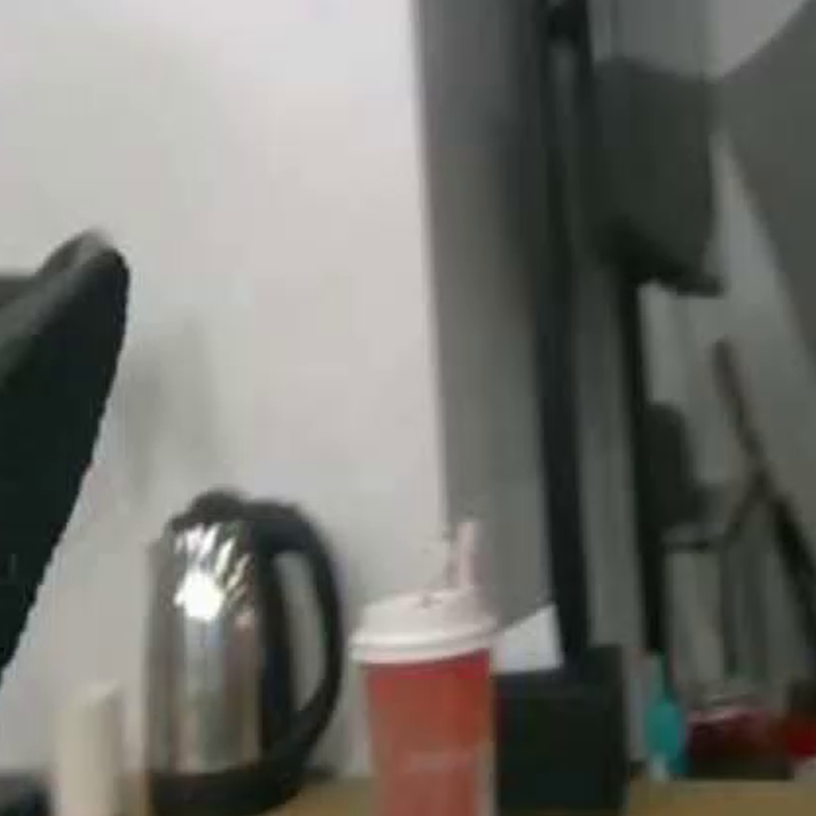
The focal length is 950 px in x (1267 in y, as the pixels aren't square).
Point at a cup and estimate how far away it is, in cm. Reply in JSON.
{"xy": [425, 646], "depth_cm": 53.3}
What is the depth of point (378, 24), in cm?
103.1
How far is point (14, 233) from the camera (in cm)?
121.1
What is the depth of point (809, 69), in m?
1.761
